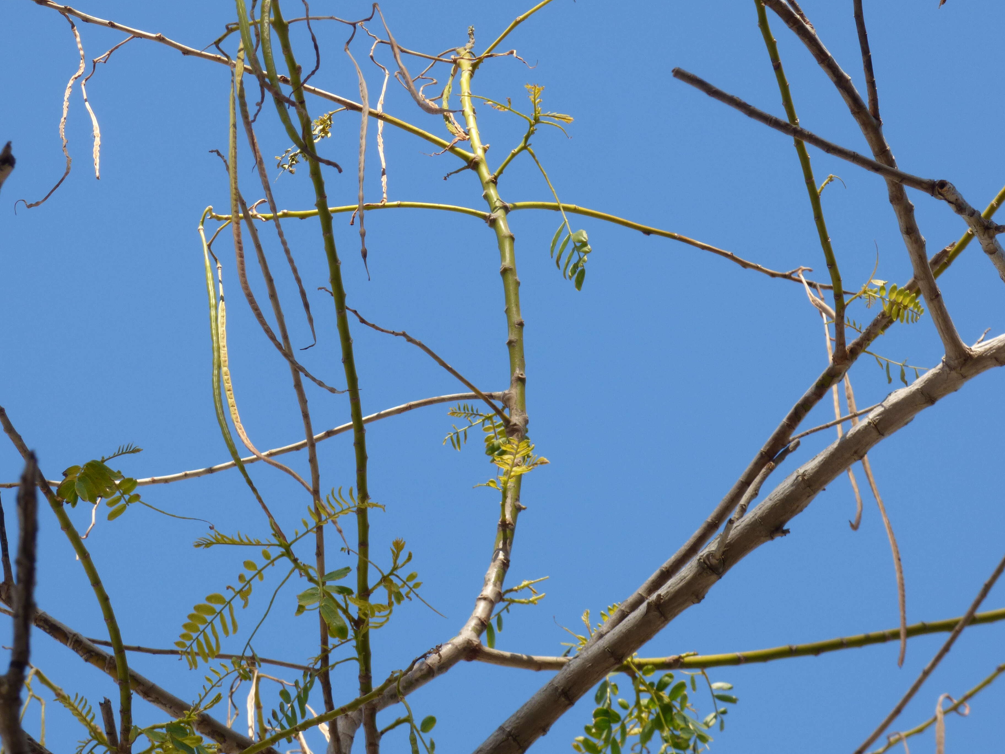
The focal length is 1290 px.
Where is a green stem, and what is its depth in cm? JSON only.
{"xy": [343, 351], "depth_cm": 119.4}
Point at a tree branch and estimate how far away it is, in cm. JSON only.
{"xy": [168, 698], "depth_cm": 142.6}
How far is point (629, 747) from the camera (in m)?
1.64
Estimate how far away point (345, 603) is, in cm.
135.2
